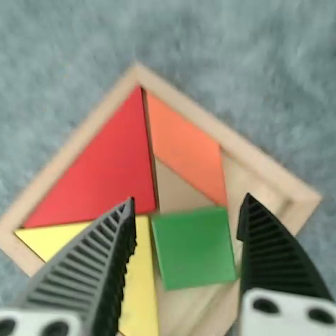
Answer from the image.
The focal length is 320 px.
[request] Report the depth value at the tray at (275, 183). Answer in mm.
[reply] Around 159mm
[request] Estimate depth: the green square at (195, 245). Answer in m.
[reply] Around 0.151m
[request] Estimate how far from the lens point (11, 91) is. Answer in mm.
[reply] Around 187mm
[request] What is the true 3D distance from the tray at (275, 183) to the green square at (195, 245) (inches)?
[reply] Around 2.0in
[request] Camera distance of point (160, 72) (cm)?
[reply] Around 18.3cm
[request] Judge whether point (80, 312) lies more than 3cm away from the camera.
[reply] Yes
